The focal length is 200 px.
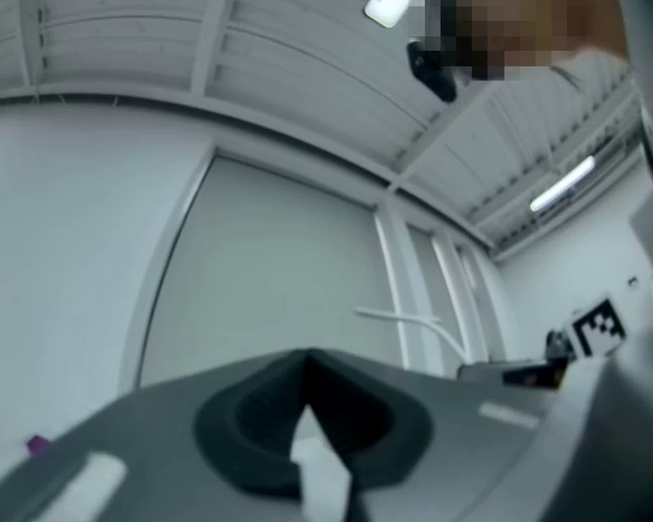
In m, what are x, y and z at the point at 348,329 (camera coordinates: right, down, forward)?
(0.136, 0.412, 1.147)

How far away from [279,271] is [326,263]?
0.34m

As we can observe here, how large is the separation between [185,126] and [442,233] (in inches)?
115.34

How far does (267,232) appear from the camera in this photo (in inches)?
45.94

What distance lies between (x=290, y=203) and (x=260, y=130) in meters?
0.71

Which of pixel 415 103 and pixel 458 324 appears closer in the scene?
pixel 415 103

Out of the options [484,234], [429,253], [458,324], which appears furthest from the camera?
[484,234]

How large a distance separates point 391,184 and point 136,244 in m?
2.08

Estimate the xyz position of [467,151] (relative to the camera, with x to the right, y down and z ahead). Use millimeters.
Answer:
(1586, -1178, 1782)

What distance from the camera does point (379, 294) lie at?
1436mm

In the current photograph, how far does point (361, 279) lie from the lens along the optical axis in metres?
1.41

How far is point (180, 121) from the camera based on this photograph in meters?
0.99

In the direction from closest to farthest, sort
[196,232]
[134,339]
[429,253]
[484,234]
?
1. [134,339]
2. [196,232]
3. [429,253]
4. [484,234]

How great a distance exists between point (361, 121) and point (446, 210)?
5.179ft

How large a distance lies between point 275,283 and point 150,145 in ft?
3.76

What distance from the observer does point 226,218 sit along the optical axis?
1.05 m

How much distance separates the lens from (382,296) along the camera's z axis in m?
1.45

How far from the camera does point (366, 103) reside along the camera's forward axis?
1.35 metres

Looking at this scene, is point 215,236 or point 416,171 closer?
point 215,236

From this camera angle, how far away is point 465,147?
1744 millimetres

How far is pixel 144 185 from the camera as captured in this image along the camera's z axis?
27.13 inches

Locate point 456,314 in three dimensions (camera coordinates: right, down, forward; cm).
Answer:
(144.6, 59.4, 197.7)

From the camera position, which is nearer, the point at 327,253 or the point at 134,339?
the point at 134,339
